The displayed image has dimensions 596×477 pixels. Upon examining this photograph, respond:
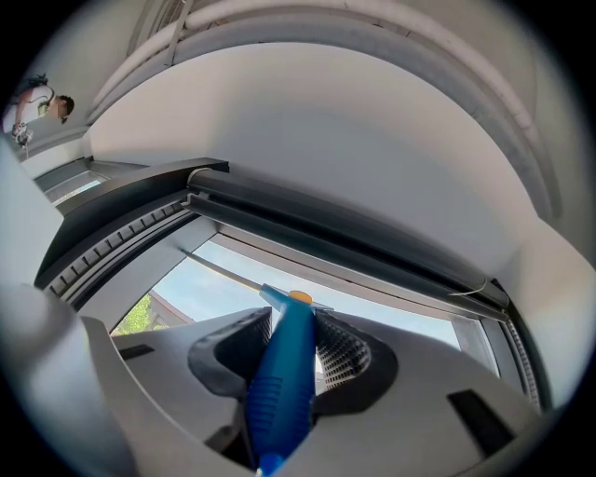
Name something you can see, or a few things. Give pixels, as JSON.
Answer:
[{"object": "thin blade", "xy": [219, 271]}, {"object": "blue handle", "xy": [282, 382]}]

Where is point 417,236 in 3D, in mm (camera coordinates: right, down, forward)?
(241, -12, 229)

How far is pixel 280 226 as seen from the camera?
0.477 ft

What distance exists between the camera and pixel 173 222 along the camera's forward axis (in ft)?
0.446

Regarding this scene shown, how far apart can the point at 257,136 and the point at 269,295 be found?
253 mm

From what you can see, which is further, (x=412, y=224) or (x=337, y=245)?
(x=412, y=224)

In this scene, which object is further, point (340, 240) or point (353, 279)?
point (353, 279)

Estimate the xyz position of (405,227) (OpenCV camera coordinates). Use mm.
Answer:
(209, -27, 229)

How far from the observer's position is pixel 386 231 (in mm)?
158

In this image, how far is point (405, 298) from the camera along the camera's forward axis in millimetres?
213

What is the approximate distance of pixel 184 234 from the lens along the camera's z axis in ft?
0.512

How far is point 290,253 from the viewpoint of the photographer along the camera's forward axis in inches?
8.70

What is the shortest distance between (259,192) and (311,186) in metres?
0.112

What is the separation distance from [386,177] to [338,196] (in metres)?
0.086

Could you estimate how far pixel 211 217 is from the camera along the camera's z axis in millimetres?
146

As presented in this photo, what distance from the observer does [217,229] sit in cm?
22.3

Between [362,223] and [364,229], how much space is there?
0.010 meters
